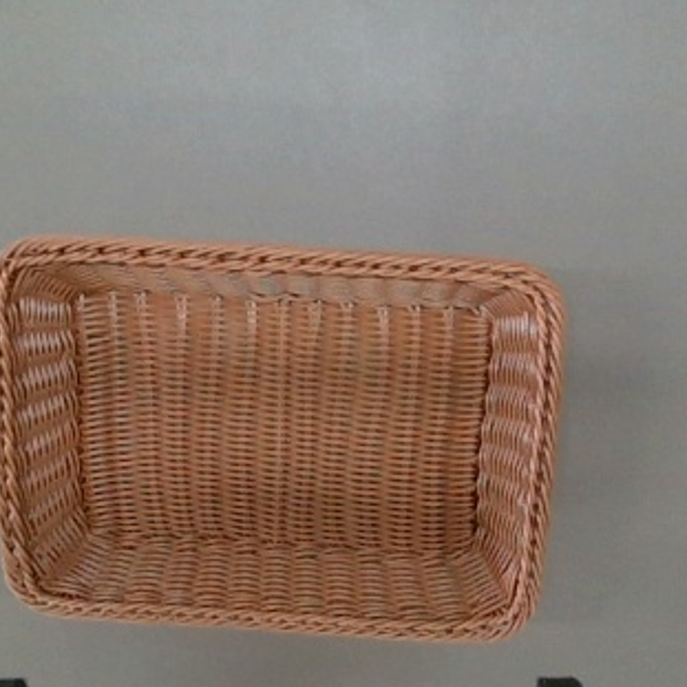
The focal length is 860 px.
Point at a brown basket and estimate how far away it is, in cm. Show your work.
Location: (250, 436)
Edges: (255, 627), (279, 247)
Size in pixels = √((279 - 255)² + (627 - 247)²) = 381 px
True size ≈ 24.0 cm
Depth = focal length × true size / size in pixels = 860 × 24.0 / 381 = 54.2 cm
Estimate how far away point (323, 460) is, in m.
0.581
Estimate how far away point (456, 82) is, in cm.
53.3
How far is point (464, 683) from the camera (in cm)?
62.3
